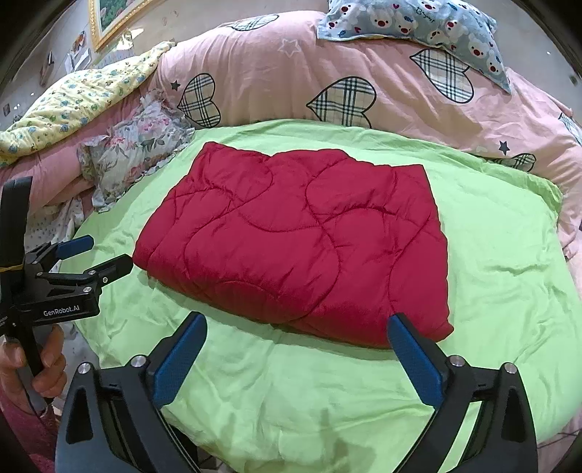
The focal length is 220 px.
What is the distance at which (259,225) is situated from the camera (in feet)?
0.979

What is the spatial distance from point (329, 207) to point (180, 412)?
36.7 centimetres

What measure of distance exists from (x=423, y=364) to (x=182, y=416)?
0.323 m

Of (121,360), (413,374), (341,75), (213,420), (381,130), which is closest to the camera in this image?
(413,374)

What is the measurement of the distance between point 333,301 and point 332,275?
0.030 meters

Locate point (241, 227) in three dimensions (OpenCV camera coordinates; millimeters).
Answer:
(-73, -27, 300)

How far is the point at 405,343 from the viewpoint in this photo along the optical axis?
0.090 metres

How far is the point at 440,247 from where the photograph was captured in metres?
0.249

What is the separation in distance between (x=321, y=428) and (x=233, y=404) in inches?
4.70

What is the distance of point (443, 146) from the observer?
480mm

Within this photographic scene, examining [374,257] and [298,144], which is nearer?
[374,257]

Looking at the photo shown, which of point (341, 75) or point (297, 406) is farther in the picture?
point (341, 75)

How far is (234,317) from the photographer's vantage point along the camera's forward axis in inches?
12.67

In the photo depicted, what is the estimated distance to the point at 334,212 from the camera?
29.8 cm

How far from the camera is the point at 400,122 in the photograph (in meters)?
0.498

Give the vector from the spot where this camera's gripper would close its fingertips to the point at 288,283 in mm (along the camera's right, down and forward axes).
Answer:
(-8, 3, 118)

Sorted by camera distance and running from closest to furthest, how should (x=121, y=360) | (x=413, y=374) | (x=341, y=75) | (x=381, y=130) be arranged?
(x=413, y=374), (x=121, y=360), (x=341, y=75), (x=381, y=130)

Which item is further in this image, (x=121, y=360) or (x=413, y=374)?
(x=121, y=360)

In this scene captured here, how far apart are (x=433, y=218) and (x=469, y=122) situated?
16.67 inches

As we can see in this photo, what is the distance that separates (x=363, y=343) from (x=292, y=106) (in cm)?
62.0

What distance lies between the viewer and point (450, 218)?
0.374 metres

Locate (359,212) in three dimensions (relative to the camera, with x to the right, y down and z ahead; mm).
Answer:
(87, -47, 295)

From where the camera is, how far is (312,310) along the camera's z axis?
242 millimetres

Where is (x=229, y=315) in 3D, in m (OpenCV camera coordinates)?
(-0.101, 0.105, 0.324)

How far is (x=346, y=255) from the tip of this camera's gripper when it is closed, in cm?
14.5

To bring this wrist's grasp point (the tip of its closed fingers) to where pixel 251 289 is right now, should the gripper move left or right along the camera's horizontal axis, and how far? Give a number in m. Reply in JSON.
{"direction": "left", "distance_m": 0.052}

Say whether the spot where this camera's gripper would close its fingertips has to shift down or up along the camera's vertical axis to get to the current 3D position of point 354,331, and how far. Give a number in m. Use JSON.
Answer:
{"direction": "down", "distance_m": 0.056}
